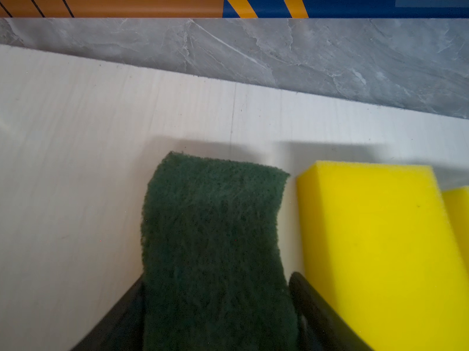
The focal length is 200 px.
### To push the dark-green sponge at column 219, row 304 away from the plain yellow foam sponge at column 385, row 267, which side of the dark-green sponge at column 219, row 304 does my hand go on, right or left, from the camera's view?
Right.

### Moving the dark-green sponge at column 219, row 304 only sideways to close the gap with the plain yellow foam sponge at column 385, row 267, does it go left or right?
Right.

